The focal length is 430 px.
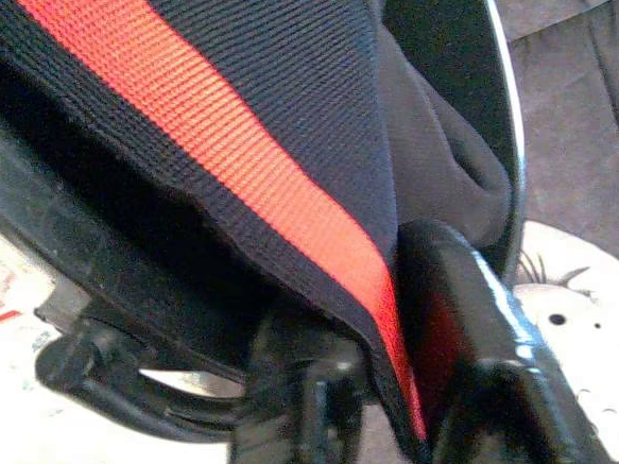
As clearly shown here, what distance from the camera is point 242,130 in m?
0.06

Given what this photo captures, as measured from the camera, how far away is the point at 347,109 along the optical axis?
72 mm

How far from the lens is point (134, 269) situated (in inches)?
2.90

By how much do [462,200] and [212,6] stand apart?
111 mm

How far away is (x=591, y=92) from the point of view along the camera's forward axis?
2.533ft

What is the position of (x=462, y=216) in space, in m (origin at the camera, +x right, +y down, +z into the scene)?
(0.054, -0.006, 0.149)

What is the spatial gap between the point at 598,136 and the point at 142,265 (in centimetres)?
90.2

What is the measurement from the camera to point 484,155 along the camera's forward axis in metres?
0.17

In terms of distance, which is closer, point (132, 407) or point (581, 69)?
point (132, 407)

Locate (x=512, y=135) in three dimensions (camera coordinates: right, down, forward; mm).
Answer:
(129, -61, 268)

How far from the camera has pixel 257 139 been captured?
6.0 cm

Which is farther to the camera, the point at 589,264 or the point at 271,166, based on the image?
the point at 589,264

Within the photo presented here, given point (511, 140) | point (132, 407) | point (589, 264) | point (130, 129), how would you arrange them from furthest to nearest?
point (589, 264), point (511, 140), point (132, 407), point (130, 129)

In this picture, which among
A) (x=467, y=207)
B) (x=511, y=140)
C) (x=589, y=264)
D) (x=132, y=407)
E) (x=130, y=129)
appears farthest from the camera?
(x=589, y=264)

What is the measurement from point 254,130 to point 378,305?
3.2cm

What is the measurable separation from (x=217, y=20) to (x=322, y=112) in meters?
0.02

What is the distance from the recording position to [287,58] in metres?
0.07

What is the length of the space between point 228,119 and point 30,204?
0.03 metres

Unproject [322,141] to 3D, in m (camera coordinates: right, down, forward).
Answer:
(0.002, -0.014, 0.067)

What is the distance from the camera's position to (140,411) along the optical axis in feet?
0.27

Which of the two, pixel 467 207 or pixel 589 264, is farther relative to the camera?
pixel 589 264

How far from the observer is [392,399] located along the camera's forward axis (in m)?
0.06
